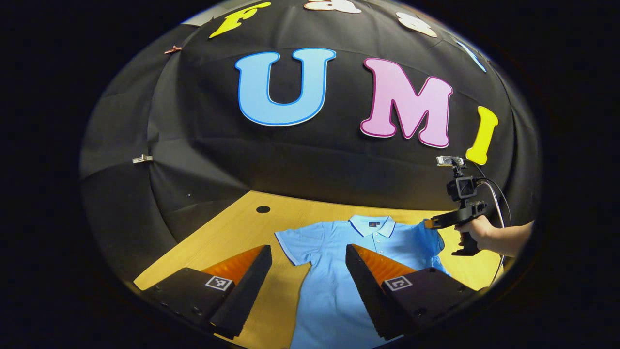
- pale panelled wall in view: N
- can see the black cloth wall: Y
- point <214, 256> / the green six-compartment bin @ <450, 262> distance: no green six-compartment bin in this image
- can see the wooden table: Y
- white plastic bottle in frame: N
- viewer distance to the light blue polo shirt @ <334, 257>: 338 mm
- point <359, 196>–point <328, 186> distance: 126 mm
